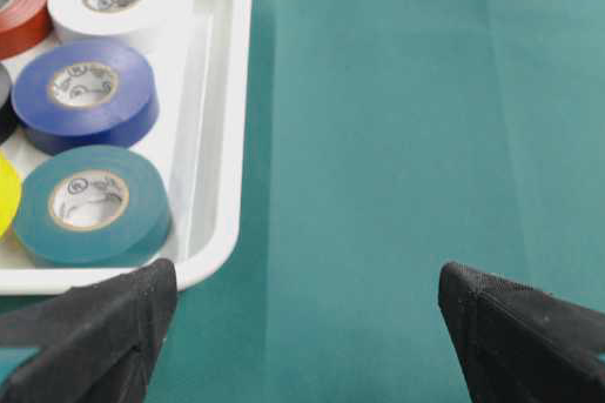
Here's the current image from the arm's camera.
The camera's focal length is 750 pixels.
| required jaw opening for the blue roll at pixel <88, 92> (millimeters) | 73 |
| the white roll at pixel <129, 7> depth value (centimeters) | 43.3 |
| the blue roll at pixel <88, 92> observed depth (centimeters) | 41.6 |
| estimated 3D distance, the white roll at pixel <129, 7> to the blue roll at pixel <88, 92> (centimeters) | 5.9 |
